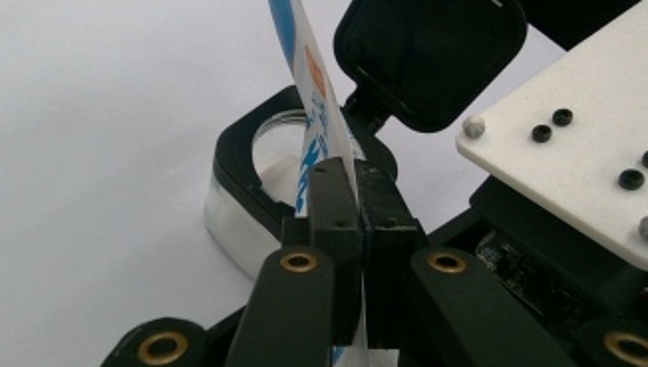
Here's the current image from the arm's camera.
closer to viewer the spot at pixel (x=78, y=46) vs the spot at pixel (x=533, y=155)	spot at pixel (x=533, y=155)
depth offset the black-rimmed container @ (x=239, y=149) relative to the spot at pixel (x=392, y=250) (mm)	106
lens-to-spot at pixel (x=408, y=165) distance (mm)	330
the spot at pixel (x=436, y=14) distance to camera (mm)	186
depth at the spot at pixel (x=207, y=237) (mm)	250
spatial distance the black-rimmed container @ (x=239, y=149) to the spot at pixel (x=78, y=46) (mm)	182
